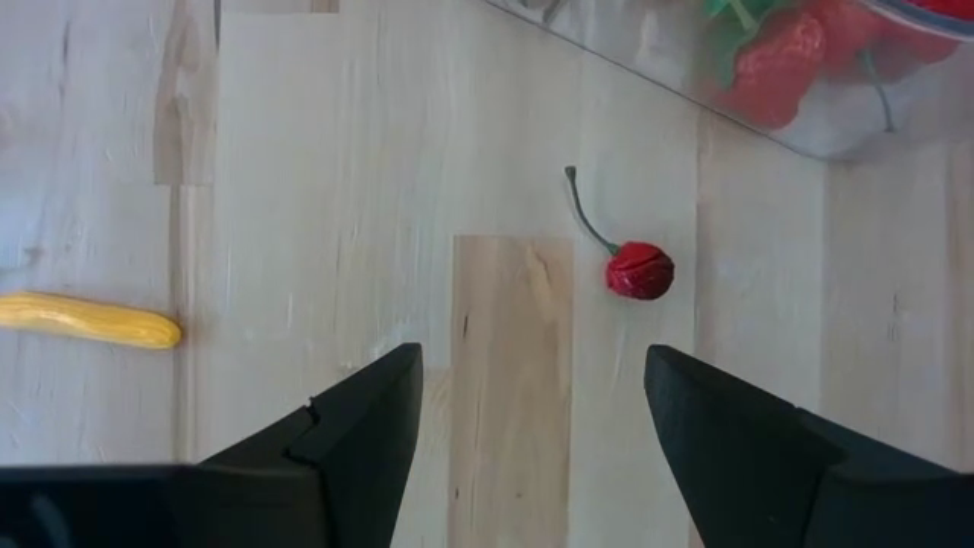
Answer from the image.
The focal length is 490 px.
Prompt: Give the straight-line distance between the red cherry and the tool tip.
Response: 0.069 m

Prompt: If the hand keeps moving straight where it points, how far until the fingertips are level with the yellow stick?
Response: 0.057 m

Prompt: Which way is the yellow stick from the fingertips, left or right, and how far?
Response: 0.149 m to the left

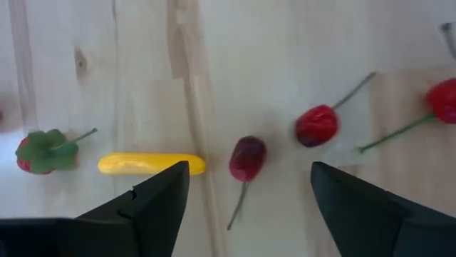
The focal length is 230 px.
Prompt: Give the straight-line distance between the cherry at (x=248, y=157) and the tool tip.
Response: 0.013 m

